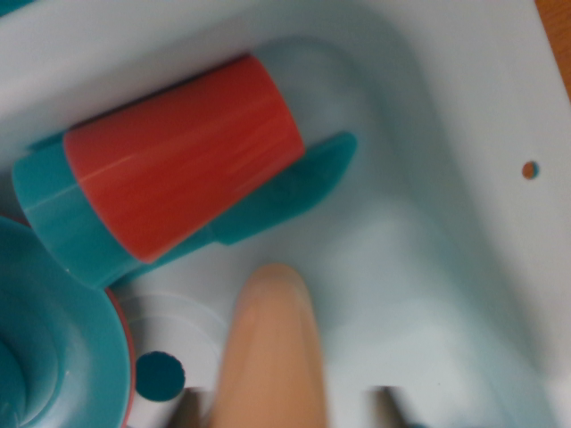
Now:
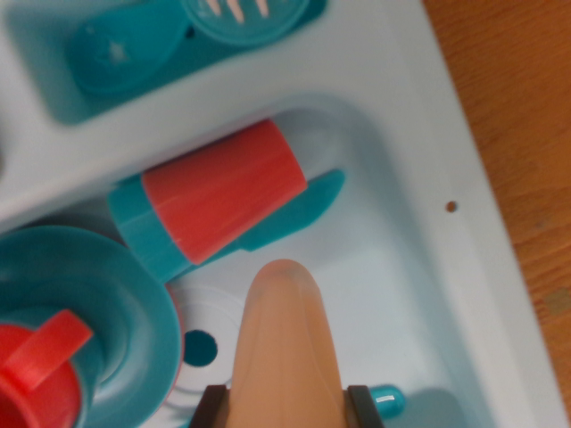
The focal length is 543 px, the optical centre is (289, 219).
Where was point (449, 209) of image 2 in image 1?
[526, 173]
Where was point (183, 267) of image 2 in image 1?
[129, 268]
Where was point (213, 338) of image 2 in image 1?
[179, 362]
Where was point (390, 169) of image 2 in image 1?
[433, 117]
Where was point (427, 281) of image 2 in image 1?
[481, 284]
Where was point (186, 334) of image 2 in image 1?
[140, 359]
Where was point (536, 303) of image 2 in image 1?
out of view
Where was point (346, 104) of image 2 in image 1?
[368, 14]
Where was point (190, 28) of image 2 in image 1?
out of view
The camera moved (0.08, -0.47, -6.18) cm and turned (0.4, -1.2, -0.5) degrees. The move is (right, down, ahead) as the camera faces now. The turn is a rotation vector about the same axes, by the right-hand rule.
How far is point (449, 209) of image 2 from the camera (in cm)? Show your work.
Match in image 1: (526, 173)
Lens distortion: small
With the camera's turn undone = (526, 173) rotated by (-0.4, 1.2, 0.5) degrees = (540, 179)
Parallax in x = 540 - 449 = 91 px
Pixels from centre = 540 - 289 = 251 px
Depth = (focal length * move right - pixels from centre * move ahead) / parallax = (543 * 0.08 - 251 * (-6.18)) / 91 = (43.44 - (-1551.18)) / 91 = 1594.62 / 91 = 17.5 cm
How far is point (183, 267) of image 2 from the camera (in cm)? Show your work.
Match in image 1: (129, 268)
Lens distortion: small
With the camera's turn undone = (129, 268) rotated by (-0.4, 1.2, 0.5) degrees = (141, 270)
Parallax in x = 141 - 183 = -42 px
Pixels from centre = 141 - 289 = -148 px
Depth = (focal length * move right - pixels from centre * move ahead) / parallax = (543 * 0.08 - (-148) * (-6.18)) / (-42) = (43.44 - 914.64) / (-42) = -871.2 / (-42) = 20.7 cm
